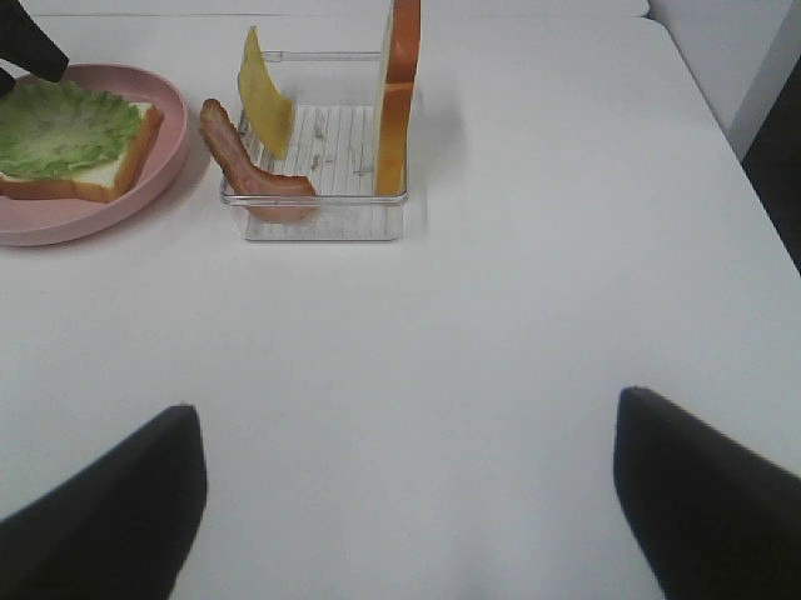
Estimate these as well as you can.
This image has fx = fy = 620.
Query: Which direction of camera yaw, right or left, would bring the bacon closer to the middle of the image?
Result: left
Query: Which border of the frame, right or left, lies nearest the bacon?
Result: left
